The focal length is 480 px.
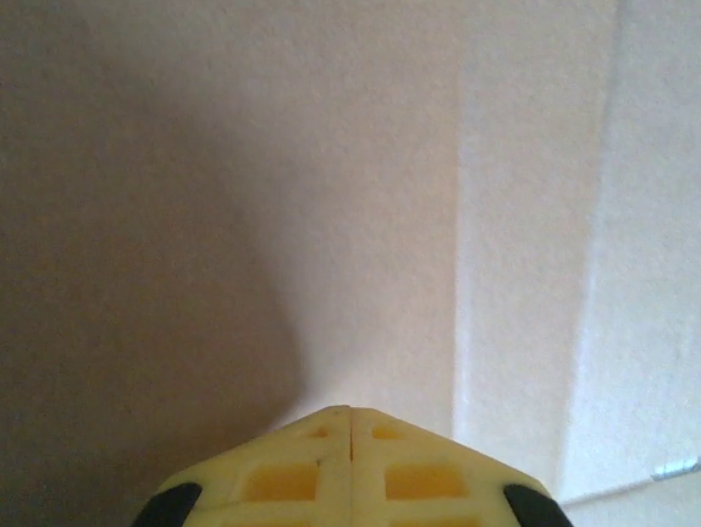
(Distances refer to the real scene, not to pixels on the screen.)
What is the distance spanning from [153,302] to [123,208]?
0.017 m

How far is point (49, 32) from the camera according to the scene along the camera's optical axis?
2.44 inches

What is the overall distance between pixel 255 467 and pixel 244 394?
0.026 m

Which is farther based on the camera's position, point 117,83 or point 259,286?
point 259,286

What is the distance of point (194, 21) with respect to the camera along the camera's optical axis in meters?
0.071

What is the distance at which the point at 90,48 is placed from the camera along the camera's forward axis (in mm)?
65

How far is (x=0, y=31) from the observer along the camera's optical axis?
0.193 ft

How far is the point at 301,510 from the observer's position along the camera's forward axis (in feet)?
0.196

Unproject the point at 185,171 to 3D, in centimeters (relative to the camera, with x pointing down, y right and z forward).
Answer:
(-1.5, -2.7, 7.7)

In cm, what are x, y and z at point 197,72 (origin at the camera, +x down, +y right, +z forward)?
(-3.0, -2.4, 7.4)

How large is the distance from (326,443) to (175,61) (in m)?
0.063

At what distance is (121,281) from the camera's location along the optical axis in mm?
77

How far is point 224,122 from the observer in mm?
78

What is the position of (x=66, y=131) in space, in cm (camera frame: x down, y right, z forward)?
(-1.9, -4.0, 6.6)

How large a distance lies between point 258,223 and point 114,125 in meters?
0.028

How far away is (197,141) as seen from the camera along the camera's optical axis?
0.252ft

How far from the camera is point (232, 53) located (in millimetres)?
75

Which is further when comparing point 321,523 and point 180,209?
point 180,209

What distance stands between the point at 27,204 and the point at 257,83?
39 mm

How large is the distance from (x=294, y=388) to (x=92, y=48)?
70 millimetres
